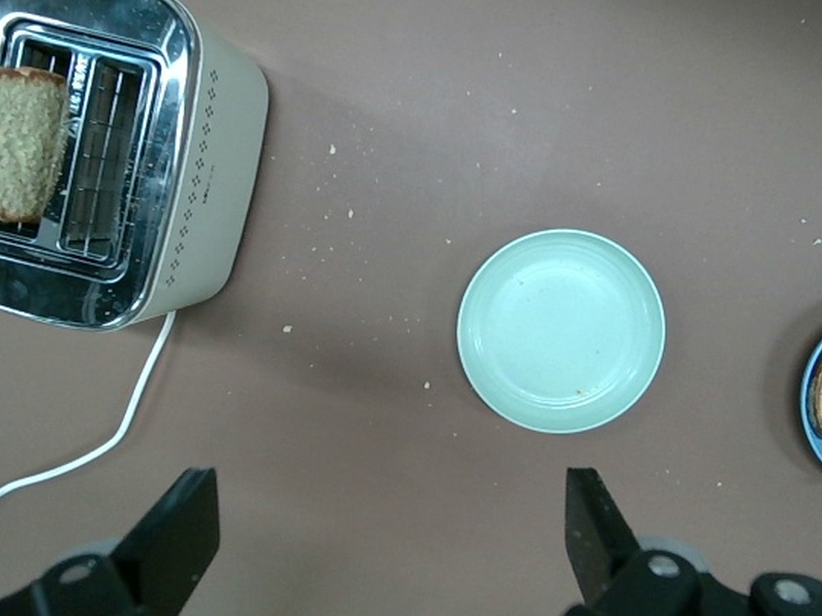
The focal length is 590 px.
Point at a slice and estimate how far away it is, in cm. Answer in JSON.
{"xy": [2, 133], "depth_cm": 38.4}
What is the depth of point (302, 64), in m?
0.580
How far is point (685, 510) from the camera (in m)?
0.596
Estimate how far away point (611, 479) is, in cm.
59.6
